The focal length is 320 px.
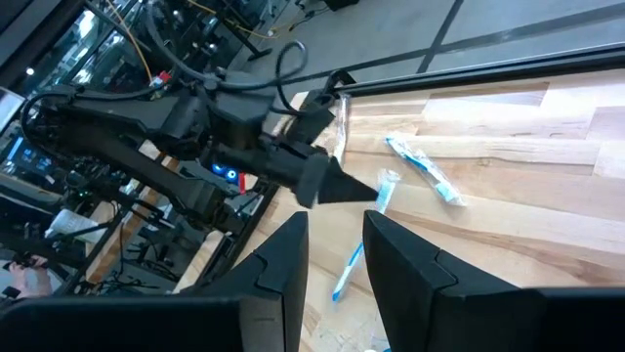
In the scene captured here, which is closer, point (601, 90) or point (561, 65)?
point (601, 90)

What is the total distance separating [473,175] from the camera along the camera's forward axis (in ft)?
1.329

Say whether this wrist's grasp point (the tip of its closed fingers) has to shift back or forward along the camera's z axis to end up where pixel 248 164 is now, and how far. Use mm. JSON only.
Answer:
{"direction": "forward", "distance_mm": 270}

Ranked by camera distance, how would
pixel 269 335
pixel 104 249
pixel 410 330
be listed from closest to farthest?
pixel 269 335, pixel 410 330, pixel 104 249

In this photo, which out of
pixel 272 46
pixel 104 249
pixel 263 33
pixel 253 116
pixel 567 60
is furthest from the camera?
pixel 263 33

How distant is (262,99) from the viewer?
0.319 metres

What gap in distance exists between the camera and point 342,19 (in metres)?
3.377

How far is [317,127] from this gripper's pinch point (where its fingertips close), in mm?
294

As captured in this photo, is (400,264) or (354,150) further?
(354,150)

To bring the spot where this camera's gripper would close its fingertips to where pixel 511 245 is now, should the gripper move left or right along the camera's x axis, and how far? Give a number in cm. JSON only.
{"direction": "right", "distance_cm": 20.1}

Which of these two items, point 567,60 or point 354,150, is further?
point 354,150

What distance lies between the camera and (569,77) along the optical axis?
38.6 centimetres

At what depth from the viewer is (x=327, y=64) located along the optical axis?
3022 millimetres

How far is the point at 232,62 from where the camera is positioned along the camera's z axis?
190.74 inches

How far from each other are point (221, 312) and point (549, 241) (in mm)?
374

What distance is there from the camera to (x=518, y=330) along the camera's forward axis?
4.0 cm

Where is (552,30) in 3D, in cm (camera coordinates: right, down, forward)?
(113.9, -67.3, 148.4)

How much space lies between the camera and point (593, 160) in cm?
32.2

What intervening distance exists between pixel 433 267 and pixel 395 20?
9.495 feet

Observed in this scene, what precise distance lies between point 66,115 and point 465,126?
549 millimetres

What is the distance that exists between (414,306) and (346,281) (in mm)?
394

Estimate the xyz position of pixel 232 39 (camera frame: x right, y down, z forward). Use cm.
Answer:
(-116.4, -200.4, 474.4)

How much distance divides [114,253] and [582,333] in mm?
1711

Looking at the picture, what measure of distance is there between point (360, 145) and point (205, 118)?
1.047ft

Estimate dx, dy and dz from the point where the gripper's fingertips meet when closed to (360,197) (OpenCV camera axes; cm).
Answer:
(5.3, 1.1, 29.5)

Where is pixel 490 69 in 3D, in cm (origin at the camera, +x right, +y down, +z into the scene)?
(26.1, -15.1, 45.8)

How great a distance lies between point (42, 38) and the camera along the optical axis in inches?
143.33
